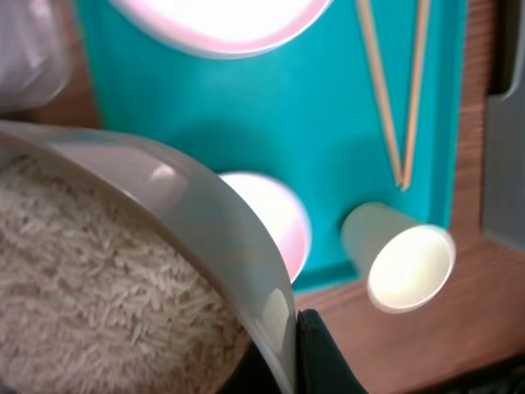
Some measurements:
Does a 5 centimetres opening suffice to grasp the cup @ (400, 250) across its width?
Nope
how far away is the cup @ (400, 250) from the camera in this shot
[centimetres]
The camera is 27.6 centimetres from the cup @ (400, 250).
